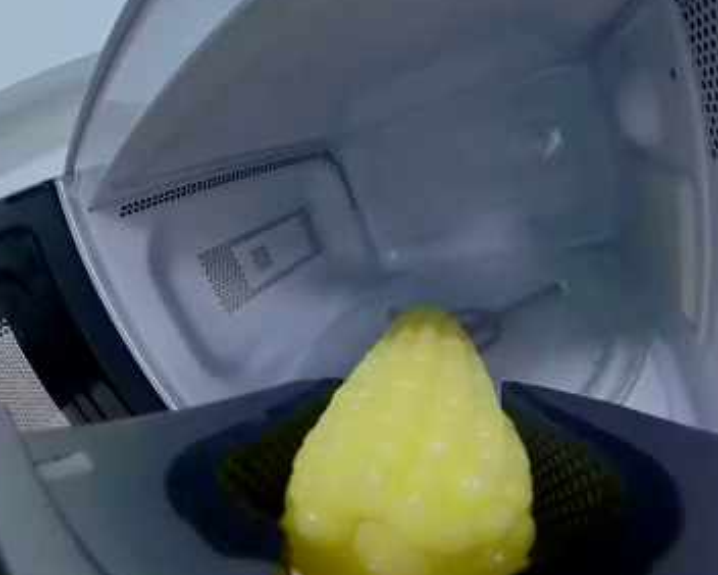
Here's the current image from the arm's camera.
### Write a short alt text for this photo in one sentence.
A gripper holds a yellow ear of corn in front of an open, empty microwave.

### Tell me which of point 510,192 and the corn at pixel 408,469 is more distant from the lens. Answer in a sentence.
Point 510,192 is further away.

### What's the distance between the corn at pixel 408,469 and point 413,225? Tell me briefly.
32.5 centimeters

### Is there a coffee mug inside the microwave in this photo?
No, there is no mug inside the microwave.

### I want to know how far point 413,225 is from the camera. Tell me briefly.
Around 36.4 centimeters.

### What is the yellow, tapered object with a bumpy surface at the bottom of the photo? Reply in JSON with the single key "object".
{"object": "corn"}

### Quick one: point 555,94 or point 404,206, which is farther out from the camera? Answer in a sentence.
The farther one is point 404,206.

